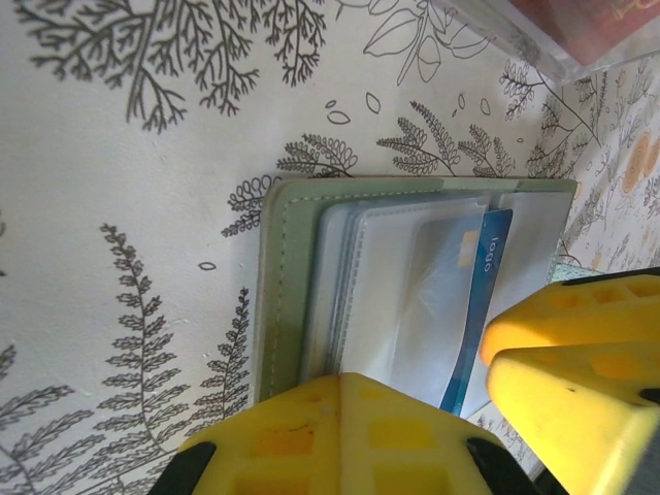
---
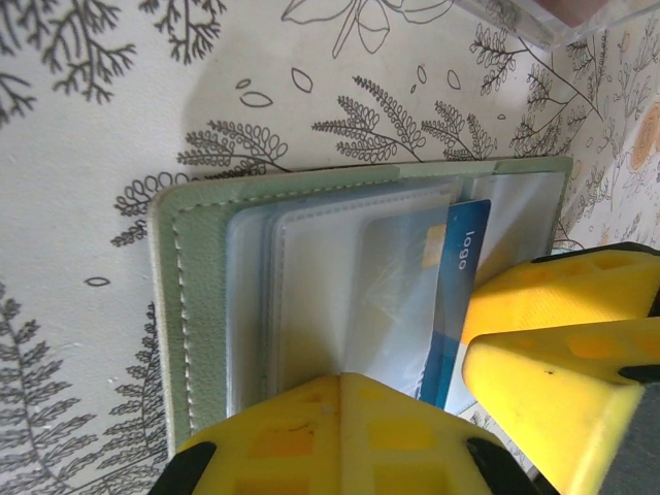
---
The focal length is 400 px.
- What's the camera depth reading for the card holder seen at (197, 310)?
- 70 millimeters
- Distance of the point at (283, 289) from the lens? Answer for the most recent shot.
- 76 millimeters
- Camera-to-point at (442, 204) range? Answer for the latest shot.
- 102 millimeters
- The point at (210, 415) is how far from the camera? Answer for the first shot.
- 84 millimeters
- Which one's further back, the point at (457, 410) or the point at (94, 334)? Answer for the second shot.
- The point at (457, 410)
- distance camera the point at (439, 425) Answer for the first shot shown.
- 68 millimeters
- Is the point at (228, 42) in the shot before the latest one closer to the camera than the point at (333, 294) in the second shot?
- Yep
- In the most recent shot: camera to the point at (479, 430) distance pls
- 66 millimeters
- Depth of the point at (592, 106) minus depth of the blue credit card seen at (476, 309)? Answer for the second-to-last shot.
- 40 millimeters
